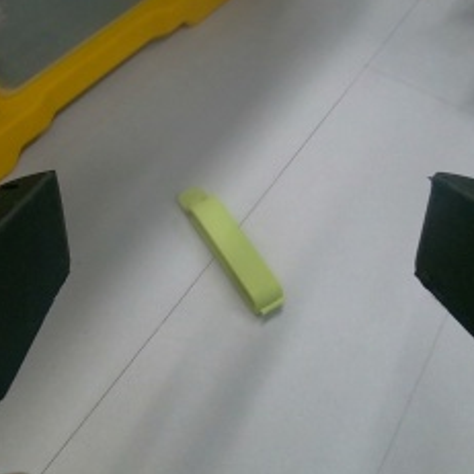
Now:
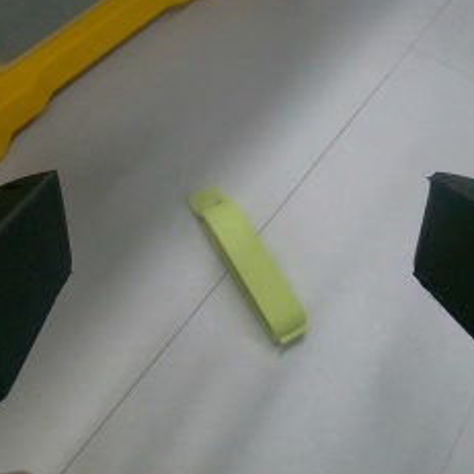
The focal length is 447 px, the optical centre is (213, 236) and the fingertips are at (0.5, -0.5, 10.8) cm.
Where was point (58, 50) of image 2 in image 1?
[60, 75]
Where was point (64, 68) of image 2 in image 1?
[66, 90]
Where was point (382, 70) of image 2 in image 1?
[343, 86]
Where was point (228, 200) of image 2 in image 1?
[212, 196]
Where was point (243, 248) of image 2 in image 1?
[227, 236]
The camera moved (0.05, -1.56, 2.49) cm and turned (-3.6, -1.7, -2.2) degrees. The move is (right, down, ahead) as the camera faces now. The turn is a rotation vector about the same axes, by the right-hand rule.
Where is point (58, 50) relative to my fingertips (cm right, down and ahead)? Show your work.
Match in image 1: (60, 75)
Lens distortion: small
Without the rotation = (60, 75) rotated by (3.6, 1.7, 2.2) degrees = (78, 39)
Parallax in x = 78 − 58 = 20 px
Pixels from centre = 78 − 213 = -135 px
Depth = (focal length × move right − pixels from centre × move ahead) / parallax = (447 × 0.05 − (-135) × 2.49) / 20 = (22.35 − (-336.15)) / 20 = 358.5 / 20 = 17.9 cm
Right of the camera = (x − centre x) × depth / focal length = (58 − 213) × 17.9 / 447 = -6.2 cm
Down from the camera = (y − centre y) × depth / focal length = (50 − 236) × 17.9 / 447 = -7.4 cm
From the fingertips = (right, down, depth) − fingertips = (-6.2, -7.4, 17.9) − (0.5, -0.5, 10.8) = (-6.7, -6.9, 7.1) cm
Between the fingers? no
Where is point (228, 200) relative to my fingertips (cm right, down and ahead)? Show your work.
Match in image 1: (212, 196)
Lens distortion: small
Without the rotation = (212, 196) rotated by (3.6, 1.7, 2.2) degrees = (227, 168)
Parallax in y = 168 − 200 = -32 px
Pixels from centre = 168 − 236 = -68 px
Depth = (focal length × move down − pixels from centre × move ahead) / parallax = (447 × (-1.56) − (-68) × 2.49) / (-32) = (-697.32 − (-169.32)) / (-32) = -528 / (-32) = 16.5 cm
Right of the camera = (x − centre x) × depth / focal length = (228 − 213) × 16.5 / 447 = 0.6 cm
Down from the camera = (y − centre y) × depth / focal length = (200 − 236) × 16.5 / 447 = -1.3 cm
From the fingertips = (right, down, depth) − fingertips = (0.6, -1.3, 16.5) − (0.5, -0.5, 10.8) = (0.1, -0.8, 5.7) cm
Between the fingers? no
